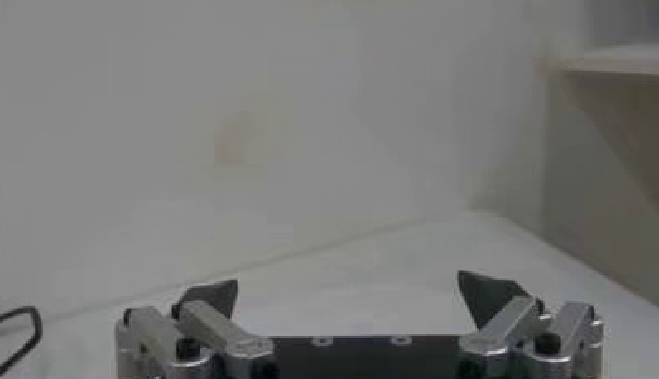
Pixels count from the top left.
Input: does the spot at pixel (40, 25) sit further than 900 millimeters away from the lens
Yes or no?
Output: No.
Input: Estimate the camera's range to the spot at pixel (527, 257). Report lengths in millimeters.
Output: About 521 millimeters.
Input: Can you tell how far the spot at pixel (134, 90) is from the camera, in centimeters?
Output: Its depth is about 55.4 centimeters.
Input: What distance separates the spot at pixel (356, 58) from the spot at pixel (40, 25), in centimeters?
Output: It comes to 32.3 centimeters.
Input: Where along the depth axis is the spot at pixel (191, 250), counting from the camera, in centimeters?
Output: Depth: 60.8 centimeters.
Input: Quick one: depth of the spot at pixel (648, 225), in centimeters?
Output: 74.2 centimeters, roughly.
